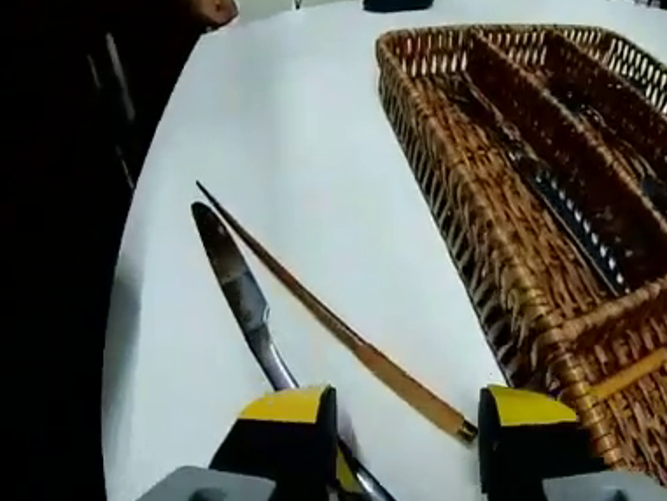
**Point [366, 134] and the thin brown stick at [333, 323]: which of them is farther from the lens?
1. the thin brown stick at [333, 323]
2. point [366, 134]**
2

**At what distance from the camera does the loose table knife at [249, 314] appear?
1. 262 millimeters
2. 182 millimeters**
2

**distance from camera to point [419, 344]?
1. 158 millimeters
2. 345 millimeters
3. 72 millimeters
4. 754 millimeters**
1

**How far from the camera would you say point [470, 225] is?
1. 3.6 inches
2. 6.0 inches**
2

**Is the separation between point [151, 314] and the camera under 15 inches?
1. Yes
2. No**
1

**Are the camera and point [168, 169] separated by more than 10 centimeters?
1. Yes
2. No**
1

